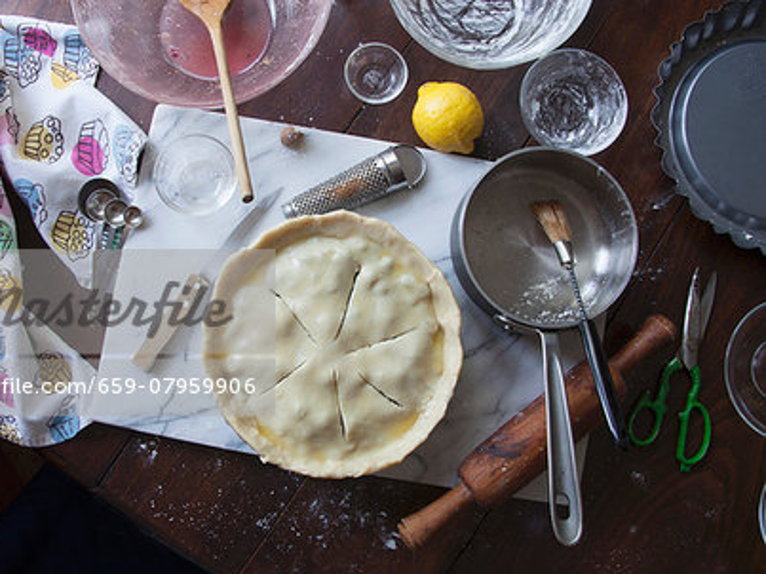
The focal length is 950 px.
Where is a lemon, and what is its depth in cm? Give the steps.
Pixel: (447, 116)
Edges: (422, 84), (472, 149)
Size in pixels = √((472 − 422)² + (149 − 84)²) = 82 px
Physical size ≈ 7.8 cm
Distance from the camera = focal length × physical size ÷ size in pixels = 950 × 7.8 ÷ 82 = 90.4 cm
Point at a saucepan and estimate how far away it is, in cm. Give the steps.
Pixel: (538, 274)
Edges: (535, 149), (569, 544)
Size in pixels = √((569 − 535)² + (544 − 149)²) = 396 px
Physical size ≈ 38.9 cm
Distance from the camera = focal length × physical size ÷ size in pixels = 950 × 38.9 ÷ 396 = 93.3 cm
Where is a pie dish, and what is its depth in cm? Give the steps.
Pixel: (335, 344)
Edges: (325, 215), (344, 476)
Size in pixels = √((344 − 325)² + (476 − 215)²) = 262 px
Physical size ≈ 24.4 cm
Distance from the camera = focal length × physical size ÷ size in pixels = 950 × 24.4 ÷ 262 = 88.5 cm
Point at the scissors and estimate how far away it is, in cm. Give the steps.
Pixel: (694, 377)
Edges: (681, 470), (698, 268)
Size in pixels = √((698 − 681)² + (470 − 268)²) = 203 px
Physical size ≈ 20.2 cm
Distance from the camera = focal length × physical size ÷ size in pixels = 950 × 20.2 ÷ 203 = 94.5 cm
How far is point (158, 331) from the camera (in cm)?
91.8
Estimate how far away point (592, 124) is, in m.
0.967
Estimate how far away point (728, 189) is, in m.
0.949
